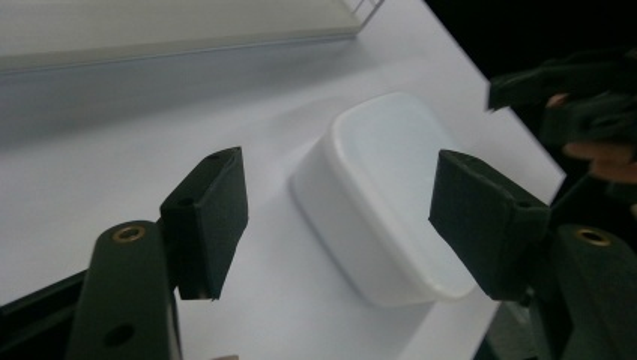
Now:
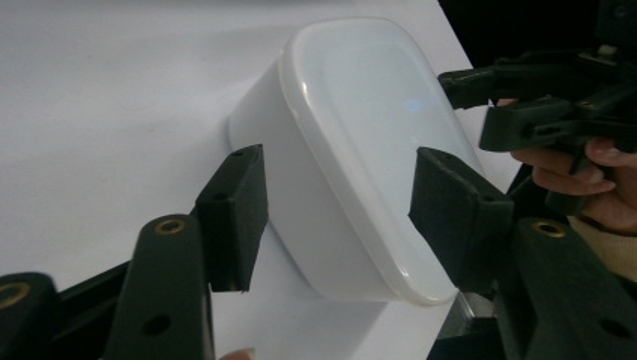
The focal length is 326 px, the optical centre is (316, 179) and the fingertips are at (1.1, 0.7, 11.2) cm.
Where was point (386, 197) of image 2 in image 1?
[403, 216]
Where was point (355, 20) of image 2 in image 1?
[382, 96]
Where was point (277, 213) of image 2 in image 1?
[329, 235]
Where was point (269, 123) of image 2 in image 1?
[317, 175]
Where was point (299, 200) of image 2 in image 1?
[344, 227]
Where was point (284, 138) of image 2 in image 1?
[326, 184]
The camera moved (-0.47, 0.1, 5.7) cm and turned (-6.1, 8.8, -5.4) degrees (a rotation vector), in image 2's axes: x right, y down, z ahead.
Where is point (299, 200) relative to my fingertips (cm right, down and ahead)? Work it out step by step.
In image 1: (344, 227)
Lens distortion: small
With the camera's turn undone = (344, 227) rotated by (6.1, -8.8, 5.4) degrees = (291, 192)
Parallax in x = 291 - 299 = -8 px, too small to triangulate
Depth by eye ≈ 13.6 cm
Right of the camera = (x - centre x) · depth / focal length = (299 - 316) · 13.6 / 326 = -0.7 cm
Down from the camera = (y - centre y) · depth / focal length = (200 - 179) · 13.6 / 326 = 0.9 cm
From the fingertips = (right, down, depth) - fingertips = (-0.7, 0.9, 13.6) - (1.1, 0.7, 11.2) = (-1.8, 0.2, 2.4) cm
Would closing now pinch that exact spot? no
